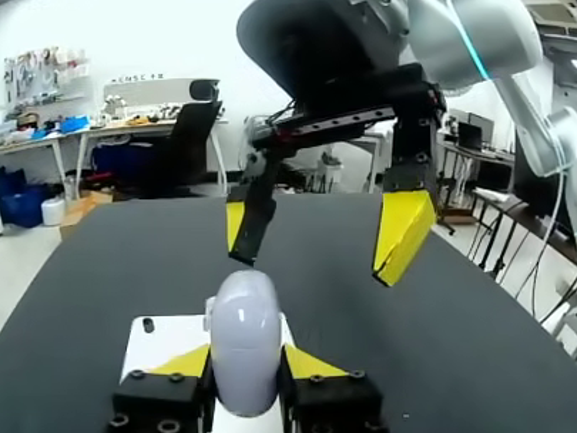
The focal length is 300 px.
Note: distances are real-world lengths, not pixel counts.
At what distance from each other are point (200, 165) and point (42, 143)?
1.522 metres

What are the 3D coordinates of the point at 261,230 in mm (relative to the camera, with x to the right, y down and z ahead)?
(-17, 9, 190)

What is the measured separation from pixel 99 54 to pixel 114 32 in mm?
280

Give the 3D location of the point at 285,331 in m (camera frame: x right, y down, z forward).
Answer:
(-0.001, 0.114, 0.286)

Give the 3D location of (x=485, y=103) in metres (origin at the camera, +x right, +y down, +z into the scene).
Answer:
(2.826, -1.615, 3.381)

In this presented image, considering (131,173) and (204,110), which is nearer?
(204,110)

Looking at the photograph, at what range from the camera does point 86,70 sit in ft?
7.278

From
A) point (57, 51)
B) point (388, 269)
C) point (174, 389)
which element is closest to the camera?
point (174, 389)

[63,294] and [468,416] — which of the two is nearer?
[468,416]

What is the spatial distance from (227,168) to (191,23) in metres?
1.578

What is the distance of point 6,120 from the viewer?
6.603ft

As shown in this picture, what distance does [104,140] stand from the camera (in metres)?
2.317

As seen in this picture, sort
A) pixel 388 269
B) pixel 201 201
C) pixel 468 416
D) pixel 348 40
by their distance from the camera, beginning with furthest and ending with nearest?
pixel 201 201
pixel 468 416
pixel 348 40
pixel 388 269

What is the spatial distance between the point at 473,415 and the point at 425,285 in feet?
0.701

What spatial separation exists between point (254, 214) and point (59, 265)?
35.9 centimetres

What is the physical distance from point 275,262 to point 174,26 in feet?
9.639

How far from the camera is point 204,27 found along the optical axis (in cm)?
244.4

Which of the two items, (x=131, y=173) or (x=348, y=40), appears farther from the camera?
(x=131, y=173)

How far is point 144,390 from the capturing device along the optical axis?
0.203 ft

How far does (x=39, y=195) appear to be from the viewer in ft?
6.412

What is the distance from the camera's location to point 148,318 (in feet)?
0.852

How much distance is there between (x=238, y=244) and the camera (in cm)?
17.7

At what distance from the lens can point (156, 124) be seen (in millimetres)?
2179
